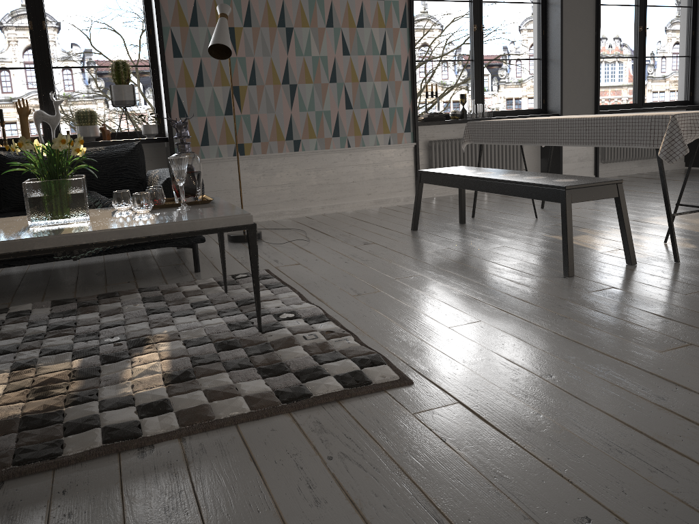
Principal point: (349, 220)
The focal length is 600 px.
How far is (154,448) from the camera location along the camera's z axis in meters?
1.63

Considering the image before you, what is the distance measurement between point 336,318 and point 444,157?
399cm

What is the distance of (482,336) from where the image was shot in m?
2.32

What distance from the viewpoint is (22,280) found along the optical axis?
3658 millimetres

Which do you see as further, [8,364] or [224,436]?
[8,364]

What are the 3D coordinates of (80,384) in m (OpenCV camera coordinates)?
(-0.91, 0.55, 2.04)

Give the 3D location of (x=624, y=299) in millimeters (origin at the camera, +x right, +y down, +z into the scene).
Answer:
(1212, 348, 2657)

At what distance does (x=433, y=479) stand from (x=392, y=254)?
2423mm

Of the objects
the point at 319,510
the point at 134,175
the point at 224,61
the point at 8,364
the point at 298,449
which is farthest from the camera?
the point at 224,61

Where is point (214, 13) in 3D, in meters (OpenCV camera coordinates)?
(-1.13, -1.73, 5.04)

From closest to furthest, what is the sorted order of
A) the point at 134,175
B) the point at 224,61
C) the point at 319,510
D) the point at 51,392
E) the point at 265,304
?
the point at 319,510, the point at 51,392, the point at 265,304, the point at 134,175, the point at 224,61

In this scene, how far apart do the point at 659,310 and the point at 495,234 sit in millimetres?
1796

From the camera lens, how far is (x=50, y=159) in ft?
7.86

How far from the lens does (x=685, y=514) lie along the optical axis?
1251 millimetres

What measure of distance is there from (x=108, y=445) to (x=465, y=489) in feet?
3.11

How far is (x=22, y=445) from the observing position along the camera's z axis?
1648 mm

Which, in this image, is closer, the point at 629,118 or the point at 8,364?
the point at 8,364

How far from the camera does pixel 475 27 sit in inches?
244

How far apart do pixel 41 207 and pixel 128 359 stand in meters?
0.68

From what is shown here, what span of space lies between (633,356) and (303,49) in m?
4.10

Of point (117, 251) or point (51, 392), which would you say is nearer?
point (51, 392)

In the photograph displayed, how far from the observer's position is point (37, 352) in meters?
2.37

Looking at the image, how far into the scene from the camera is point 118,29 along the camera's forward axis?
1293 inches
